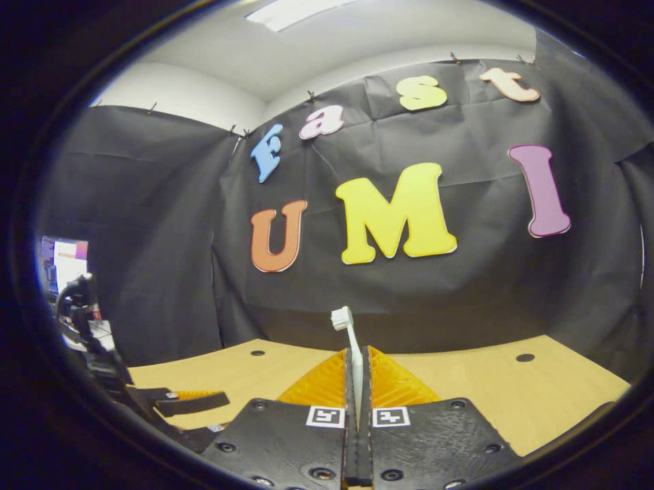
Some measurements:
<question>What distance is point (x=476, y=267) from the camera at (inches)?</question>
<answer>18.8</answer>
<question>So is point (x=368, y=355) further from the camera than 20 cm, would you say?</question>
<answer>no</answer>
